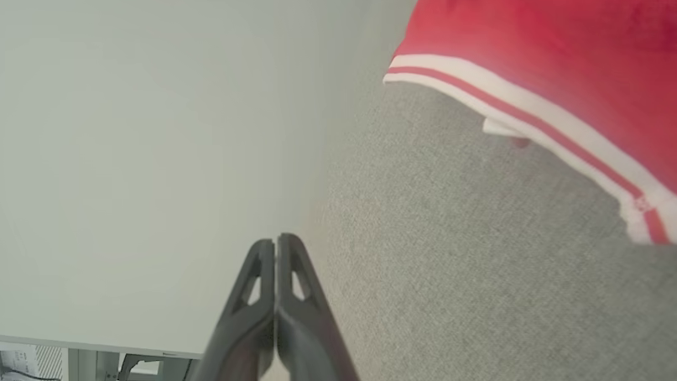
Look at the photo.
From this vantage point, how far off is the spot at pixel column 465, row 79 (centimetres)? 18.2 cm
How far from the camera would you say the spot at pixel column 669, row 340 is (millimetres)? 139 mm
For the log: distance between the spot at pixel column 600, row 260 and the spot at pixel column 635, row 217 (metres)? 0.035 m
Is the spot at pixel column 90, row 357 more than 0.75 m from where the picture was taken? yes
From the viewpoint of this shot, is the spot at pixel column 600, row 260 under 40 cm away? yes
